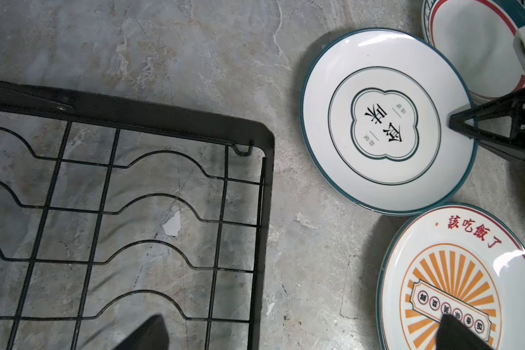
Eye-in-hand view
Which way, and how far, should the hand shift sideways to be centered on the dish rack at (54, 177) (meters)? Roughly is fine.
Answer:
0.19 meters to the left
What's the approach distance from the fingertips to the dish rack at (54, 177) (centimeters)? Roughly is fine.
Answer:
Roughly 13 centimeters
